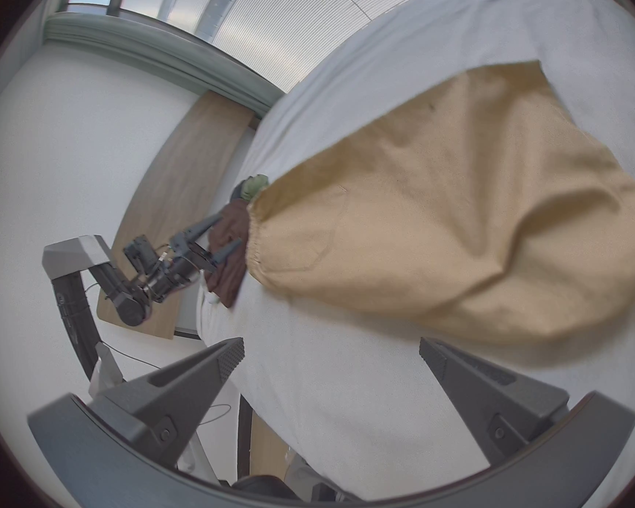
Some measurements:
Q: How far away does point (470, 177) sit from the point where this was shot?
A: ~0.109 m
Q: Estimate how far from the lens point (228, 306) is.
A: ~0.456 m
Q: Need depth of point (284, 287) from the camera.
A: ~0.229 m
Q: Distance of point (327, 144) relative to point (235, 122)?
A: ~1.136 m
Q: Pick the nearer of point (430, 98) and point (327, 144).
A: point (430, 98)
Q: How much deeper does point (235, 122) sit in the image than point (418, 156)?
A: ~0.906 m
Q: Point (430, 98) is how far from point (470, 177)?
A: ~0.104 m
